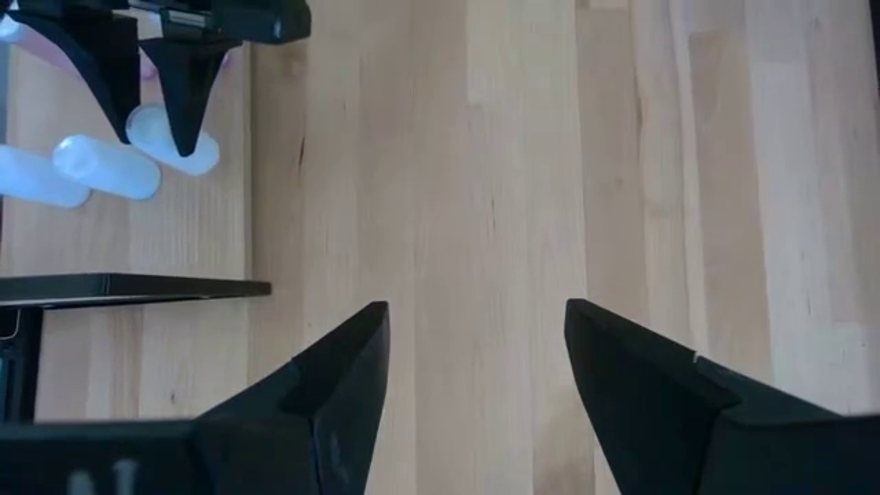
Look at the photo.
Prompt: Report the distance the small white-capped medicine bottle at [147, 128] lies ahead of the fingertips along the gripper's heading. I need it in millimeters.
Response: about 181 mm

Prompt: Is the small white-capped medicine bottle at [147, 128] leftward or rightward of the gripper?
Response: left

